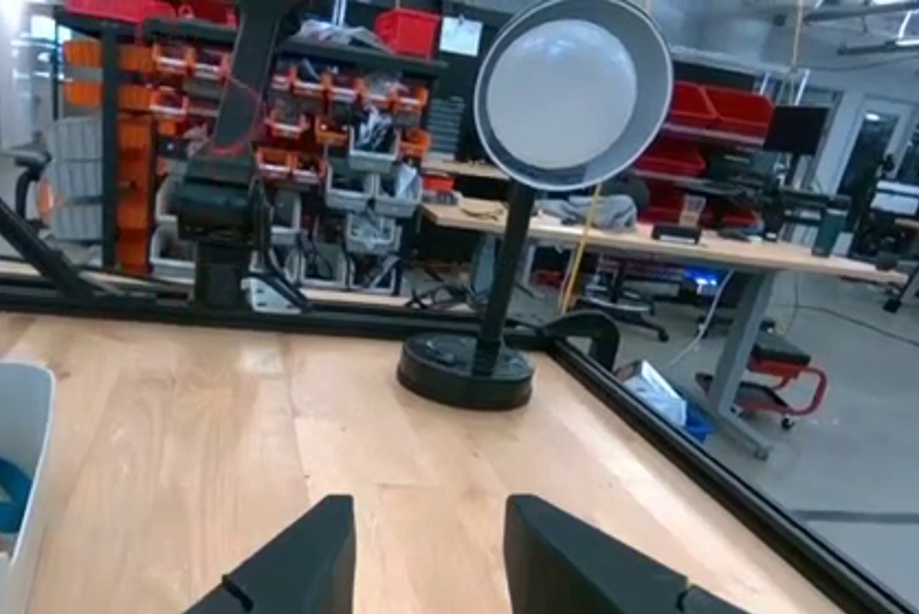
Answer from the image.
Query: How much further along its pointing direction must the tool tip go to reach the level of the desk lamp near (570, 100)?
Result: It's 405 mm.
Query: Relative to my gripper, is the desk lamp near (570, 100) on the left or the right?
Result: Confirmed: right.
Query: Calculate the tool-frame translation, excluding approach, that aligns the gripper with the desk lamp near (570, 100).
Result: It's 127 mm right and 75 mm up in the gripper's frame.
